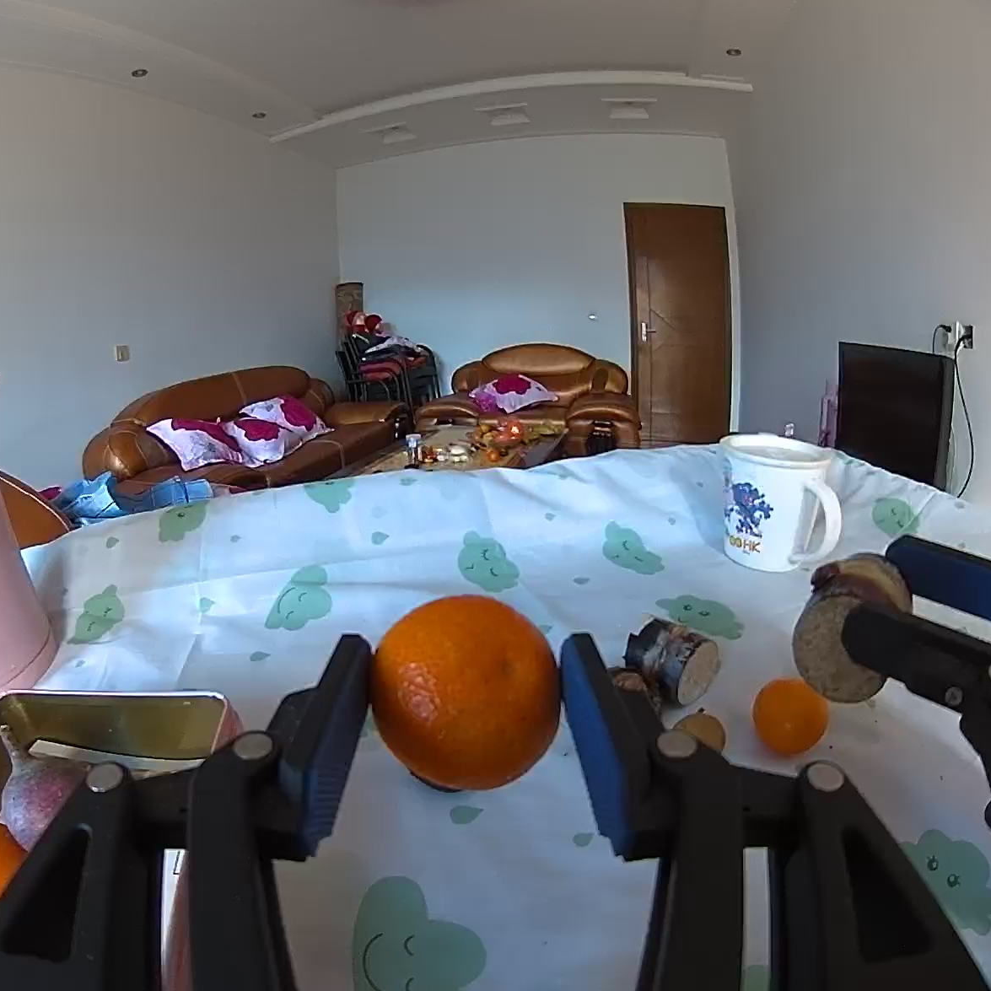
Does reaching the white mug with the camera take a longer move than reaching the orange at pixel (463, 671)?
yes
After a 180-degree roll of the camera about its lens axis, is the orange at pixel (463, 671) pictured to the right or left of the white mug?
right
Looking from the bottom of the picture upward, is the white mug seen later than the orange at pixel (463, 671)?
yes
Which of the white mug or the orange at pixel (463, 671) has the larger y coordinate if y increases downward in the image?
the orange
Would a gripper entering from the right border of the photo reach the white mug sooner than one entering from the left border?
yes
